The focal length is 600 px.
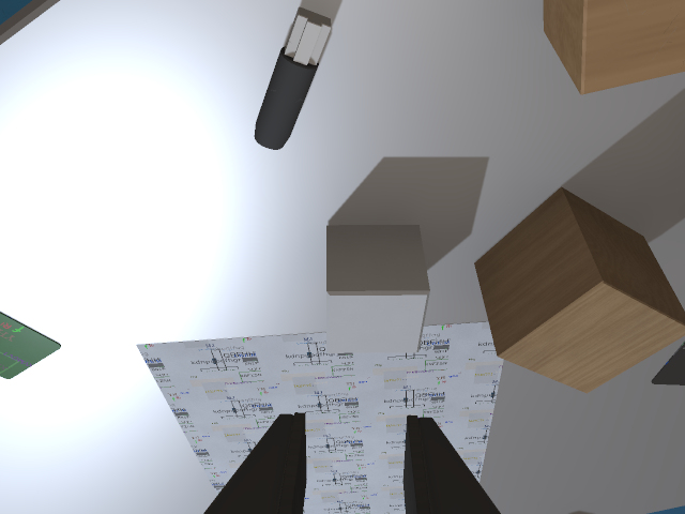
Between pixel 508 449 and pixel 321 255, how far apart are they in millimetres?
243

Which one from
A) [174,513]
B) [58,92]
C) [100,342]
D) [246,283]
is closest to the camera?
[58,92]

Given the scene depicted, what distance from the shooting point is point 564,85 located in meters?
0.23

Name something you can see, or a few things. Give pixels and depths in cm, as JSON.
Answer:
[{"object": "plug", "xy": [291, 78], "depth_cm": 20.8}, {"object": "block", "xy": [375, 288], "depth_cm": 24.7}]

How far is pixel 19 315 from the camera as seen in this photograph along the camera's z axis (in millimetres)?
316

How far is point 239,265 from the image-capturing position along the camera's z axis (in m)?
0.29

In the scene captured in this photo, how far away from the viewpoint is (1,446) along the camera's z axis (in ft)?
1.37

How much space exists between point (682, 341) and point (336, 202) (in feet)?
0.74

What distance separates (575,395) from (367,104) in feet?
0.84

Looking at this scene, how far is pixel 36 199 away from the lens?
261 millimetres

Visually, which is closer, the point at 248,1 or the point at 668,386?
the point at 248,1

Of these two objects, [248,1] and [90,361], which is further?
[90,361]

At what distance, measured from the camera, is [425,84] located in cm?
22.5

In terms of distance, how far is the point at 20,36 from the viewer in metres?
0.21

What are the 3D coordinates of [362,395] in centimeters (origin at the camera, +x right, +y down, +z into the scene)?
(1.3, 8.8, 38.0)

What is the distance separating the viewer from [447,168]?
254mm

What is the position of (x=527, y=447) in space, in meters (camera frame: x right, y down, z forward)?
(0.134, 0.138, 0.435)

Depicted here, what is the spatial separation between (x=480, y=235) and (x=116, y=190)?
166 mm
